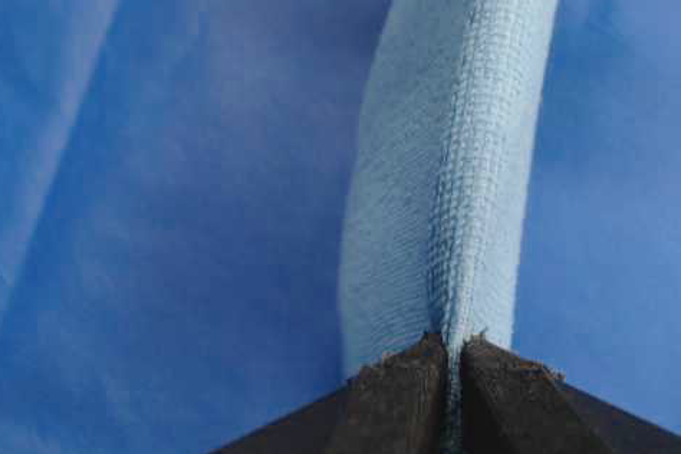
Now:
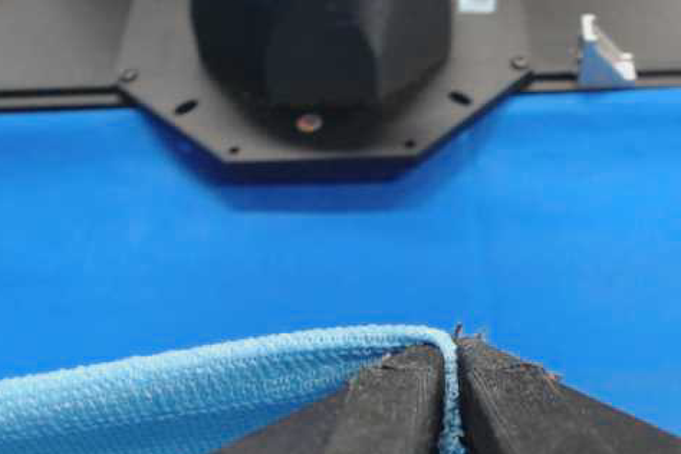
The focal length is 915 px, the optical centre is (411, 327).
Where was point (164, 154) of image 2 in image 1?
out of view
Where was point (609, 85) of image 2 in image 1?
out of view
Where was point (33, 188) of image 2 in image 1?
out of view
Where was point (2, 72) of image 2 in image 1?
out of view
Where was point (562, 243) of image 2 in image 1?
out of view
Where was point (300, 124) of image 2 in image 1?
out of view
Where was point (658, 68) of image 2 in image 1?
out of view
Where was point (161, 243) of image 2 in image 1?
out of view
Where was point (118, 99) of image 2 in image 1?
out of view
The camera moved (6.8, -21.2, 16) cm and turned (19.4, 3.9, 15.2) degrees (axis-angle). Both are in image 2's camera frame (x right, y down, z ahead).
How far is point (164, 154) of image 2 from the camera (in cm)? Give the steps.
In image 1: out of view, so can't triangulate
Depth ≈ 43.1 cm
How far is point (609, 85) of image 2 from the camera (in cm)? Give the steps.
In image 1: out of view, so can't triangulate
Depth ≈ 45.0 cm
